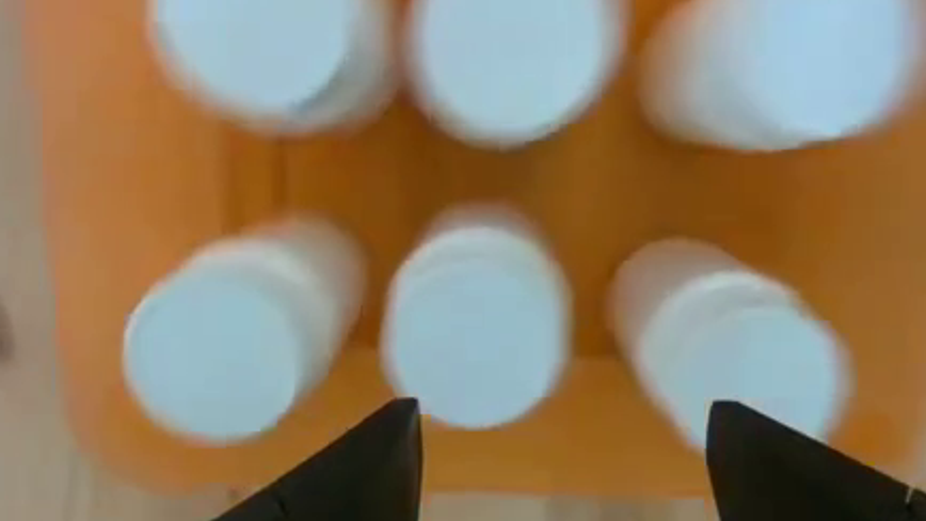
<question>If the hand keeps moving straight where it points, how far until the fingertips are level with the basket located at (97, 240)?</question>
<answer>Around 11.4 centimeters to go.</answer>
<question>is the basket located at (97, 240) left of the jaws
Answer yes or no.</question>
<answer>yes</answer>
